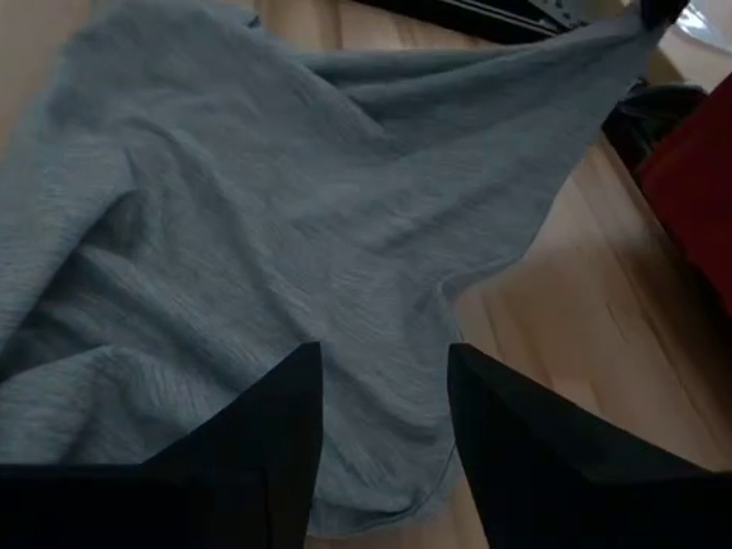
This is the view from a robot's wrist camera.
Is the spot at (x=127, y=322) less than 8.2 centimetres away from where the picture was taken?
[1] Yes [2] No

[2]

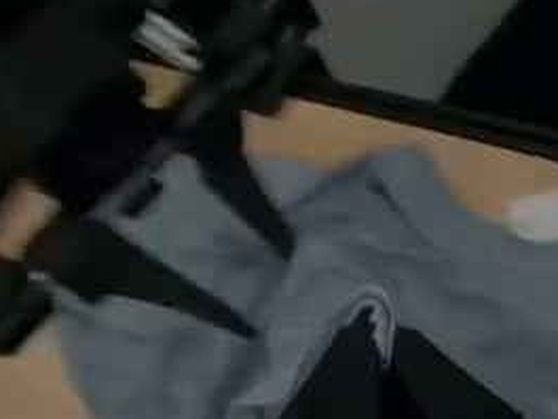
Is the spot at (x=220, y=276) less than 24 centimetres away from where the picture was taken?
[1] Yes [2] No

[2]

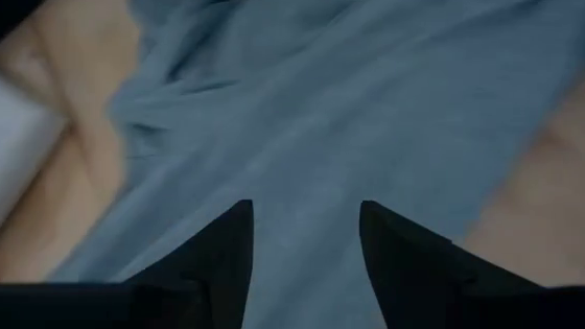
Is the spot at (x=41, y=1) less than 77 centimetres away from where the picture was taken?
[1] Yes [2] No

[1]

